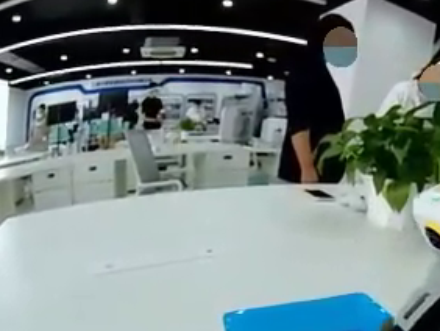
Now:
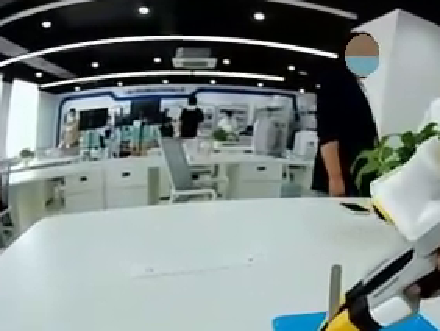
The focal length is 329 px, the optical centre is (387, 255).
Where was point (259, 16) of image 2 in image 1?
[228, 3]
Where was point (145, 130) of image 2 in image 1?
[114, 122]
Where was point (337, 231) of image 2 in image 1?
[302, 219]
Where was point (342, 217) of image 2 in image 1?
[307, 205]
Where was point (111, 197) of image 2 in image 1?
[79, 192]
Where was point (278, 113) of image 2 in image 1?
[246, 101]
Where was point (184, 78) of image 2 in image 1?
[153, 68]
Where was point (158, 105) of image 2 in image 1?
[126, 96]
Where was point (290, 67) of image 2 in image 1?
[259, 55]
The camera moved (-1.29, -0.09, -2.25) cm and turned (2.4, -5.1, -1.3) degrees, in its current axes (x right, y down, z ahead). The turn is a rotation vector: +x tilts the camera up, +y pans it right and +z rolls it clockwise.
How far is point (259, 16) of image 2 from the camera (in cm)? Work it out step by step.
In image 1: (228, 3)
Lens distortion: too large to triangulate
Depth by eye ≈ 316.6 cm
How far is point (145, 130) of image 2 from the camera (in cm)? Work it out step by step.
In image 1: (114, 122)
Lens distortion: too large to triangulate
Depth by eye ≈ 379.0 cm
